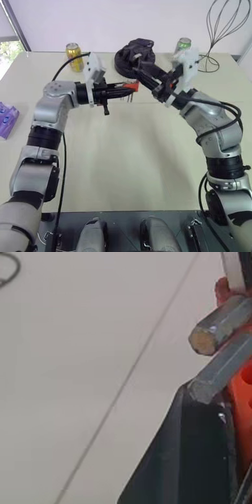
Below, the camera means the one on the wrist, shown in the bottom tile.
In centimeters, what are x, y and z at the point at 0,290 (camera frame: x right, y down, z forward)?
(-14.0, -9.9, 59.8)

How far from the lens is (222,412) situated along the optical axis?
0.246 feet

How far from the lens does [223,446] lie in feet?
0.227

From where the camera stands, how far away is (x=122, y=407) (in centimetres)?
39.4

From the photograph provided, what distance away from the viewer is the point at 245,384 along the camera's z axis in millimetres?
80

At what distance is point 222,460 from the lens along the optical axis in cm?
6.7

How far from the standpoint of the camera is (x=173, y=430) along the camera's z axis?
0.073 meters

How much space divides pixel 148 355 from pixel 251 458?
0.374 meters

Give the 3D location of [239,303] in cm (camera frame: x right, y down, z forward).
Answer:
(1.8, -1.2, 8.2)

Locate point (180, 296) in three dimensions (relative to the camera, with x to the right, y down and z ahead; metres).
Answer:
(0.056, -0.084, 0.531)

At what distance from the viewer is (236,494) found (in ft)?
0.209

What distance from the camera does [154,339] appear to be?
46.6cm

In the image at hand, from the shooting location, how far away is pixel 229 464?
66 mm
